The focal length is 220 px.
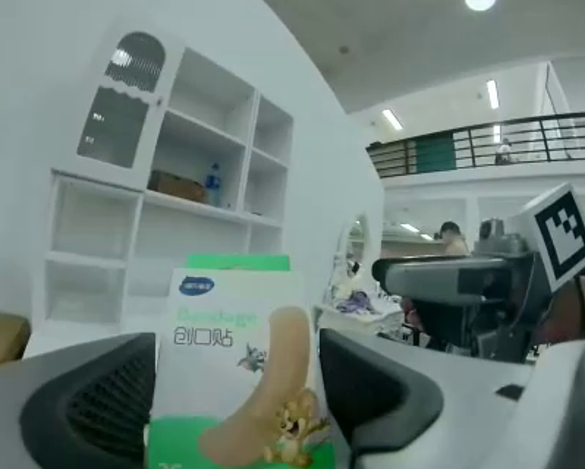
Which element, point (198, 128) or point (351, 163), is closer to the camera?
point (198, 128)

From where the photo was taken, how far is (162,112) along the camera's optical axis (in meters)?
0.65

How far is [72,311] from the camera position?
59.2 centimetres

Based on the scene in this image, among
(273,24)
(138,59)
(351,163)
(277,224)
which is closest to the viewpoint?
(138,59)

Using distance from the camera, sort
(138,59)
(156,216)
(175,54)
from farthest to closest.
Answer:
(156,216), (175,54), (138,59)

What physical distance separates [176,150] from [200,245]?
52.1cm

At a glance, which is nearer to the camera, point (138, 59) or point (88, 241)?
point (138, 59)

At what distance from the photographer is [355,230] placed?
2363 mm

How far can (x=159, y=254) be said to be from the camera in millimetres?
962

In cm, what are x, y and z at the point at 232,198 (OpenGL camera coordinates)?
(-27.9, 17.0, -100.2)

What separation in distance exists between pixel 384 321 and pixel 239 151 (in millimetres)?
1748

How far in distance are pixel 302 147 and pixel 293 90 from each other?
1.621ft

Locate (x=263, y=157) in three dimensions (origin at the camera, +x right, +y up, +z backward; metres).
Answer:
(-0.144, 0.403, -1.112)

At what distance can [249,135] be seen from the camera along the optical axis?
3.327 feet

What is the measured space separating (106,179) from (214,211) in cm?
45.5

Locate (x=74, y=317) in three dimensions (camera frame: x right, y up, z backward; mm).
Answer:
(-813, -339, -566)

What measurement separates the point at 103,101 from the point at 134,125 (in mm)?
137

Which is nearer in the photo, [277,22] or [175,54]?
[175,54]

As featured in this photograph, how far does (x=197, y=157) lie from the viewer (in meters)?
1.03

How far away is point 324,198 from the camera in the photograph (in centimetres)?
189.8

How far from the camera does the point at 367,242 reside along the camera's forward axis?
2462mm

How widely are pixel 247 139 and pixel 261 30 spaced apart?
1.23m

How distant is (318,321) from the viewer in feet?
6.13
